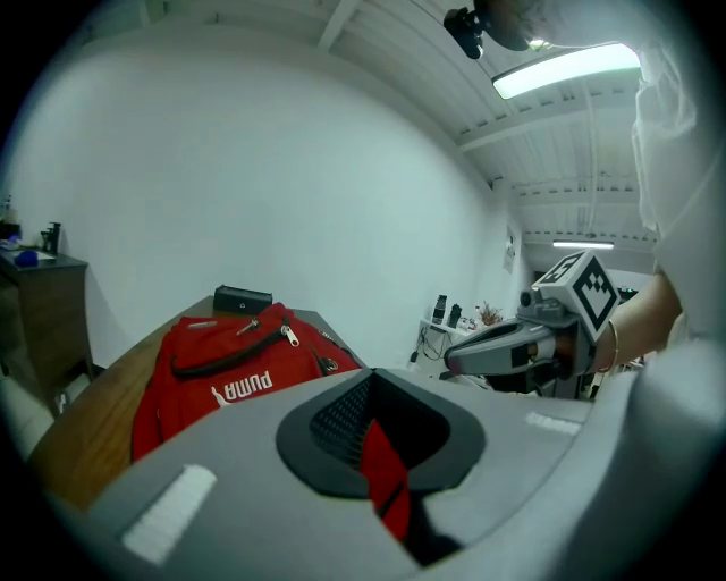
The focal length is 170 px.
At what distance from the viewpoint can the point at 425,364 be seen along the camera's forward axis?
1.578 metres

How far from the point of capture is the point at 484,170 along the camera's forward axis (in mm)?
1819

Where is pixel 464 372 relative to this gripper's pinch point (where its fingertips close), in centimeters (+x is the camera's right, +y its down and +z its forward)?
(8.5, 2.5, 2.8)

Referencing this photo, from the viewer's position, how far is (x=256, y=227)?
75.1 cm

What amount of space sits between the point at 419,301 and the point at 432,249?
1.540 ft

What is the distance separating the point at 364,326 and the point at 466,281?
4.492ft

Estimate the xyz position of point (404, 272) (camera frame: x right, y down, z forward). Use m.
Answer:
(0.300, -0.125, 1.280)

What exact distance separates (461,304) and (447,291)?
0.369 metres

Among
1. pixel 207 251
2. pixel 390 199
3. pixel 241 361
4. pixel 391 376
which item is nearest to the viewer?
pixel 391 376

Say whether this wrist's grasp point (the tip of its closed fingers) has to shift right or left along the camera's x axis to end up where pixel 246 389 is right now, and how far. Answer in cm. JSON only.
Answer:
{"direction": "left", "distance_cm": 14.7}

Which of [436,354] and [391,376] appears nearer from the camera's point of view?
[391,376]

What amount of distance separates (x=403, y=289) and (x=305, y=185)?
38.14 inches

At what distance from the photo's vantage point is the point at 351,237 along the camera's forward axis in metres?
1.014

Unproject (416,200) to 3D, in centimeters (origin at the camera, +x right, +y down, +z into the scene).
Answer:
(40.8, -70.3, 123.1)

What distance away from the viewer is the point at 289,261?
861 mm

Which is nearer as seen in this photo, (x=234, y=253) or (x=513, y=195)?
(x=234, y=253)

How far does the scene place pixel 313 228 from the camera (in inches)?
35.21

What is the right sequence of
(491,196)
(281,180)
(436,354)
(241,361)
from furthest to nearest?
(491,196) > (436,354) > (281,180) > (241,361)

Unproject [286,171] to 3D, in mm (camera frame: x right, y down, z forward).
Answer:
(-421, -630, 764)

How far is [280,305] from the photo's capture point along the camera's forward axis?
0.349m

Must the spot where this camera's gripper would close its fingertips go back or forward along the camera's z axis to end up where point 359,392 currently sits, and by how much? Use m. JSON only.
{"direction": "back", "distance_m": 0.022}

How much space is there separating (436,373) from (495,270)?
148.1cm

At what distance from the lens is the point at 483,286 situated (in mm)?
1957

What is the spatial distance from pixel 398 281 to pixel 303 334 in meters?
1.037

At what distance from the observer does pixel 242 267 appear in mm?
746

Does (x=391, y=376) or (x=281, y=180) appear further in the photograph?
(x=281, y=180)

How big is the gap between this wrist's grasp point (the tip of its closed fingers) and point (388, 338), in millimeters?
1262
